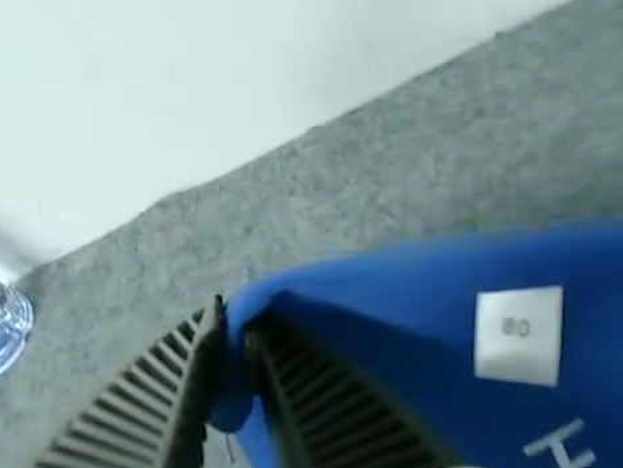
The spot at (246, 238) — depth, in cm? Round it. 36cm
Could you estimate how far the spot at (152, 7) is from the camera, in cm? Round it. 30cm
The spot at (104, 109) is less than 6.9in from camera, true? Nope
